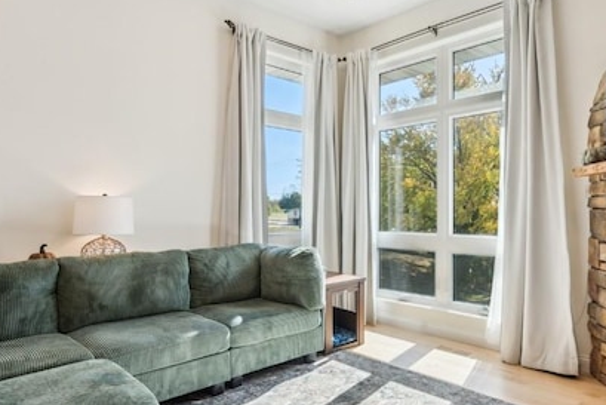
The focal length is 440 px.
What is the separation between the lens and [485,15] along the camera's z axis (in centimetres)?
327

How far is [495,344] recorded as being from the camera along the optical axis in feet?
10.3

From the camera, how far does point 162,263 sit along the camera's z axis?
297 centimetres

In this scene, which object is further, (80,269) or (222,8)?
(222,8)

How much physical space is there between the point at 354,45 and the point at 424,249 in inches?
85.6

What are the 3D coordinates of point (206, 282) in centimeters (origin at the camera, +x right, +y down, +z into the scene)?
(-64, 55, 313)

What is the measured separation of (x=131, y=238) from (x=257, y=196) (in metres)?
1.00

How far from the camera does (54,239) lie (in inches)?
122

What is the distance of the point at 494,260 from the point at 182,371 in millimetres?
2374

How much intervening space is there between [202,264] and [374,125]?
6.66 ft

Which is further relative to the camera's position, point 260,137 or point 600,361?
point 260,137

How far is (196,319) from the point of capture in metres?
2.69

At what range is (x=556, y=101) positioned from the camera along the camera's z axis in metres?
2.73

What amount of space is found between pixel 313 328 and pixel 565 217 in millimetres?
1875

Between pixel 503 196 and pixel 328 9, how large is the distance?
2.30 meters

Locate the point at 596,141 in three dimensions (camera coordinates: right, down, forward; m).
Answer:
(1.84, -0.38, 2.49)

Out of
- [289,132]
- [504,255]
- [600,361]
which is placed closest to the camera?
[600,361]

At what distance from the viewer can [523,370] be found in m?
2.73

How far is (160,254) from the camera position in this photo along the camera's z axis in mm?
3018

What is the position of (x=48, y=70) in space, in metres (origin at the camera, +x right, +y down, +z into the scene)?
(-1.59, -0.84, 3.10)

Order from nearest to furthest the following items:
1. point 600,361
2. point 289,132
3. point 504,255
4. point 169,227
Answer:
point 600,361, point 504,255, point 169,227, point 289,132

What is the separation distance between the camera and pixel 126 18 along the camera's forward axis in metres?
3.40

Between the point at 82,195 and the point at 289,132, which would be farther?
the point at 289,132
